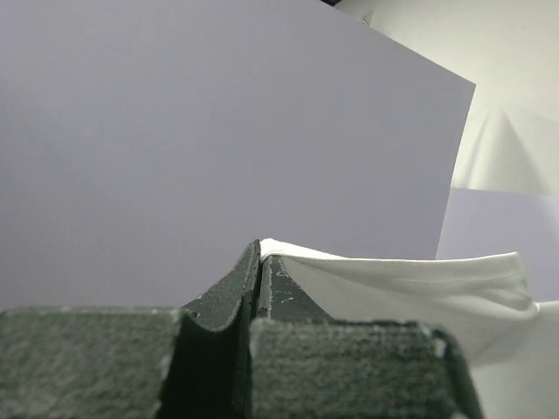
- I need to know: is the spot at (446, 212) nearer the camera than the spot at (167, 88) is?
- no
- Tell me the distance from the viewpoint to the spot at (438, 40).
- 145.8 cm
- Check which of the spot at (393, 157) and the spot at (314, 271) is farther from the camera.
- the spot at (393, 157)
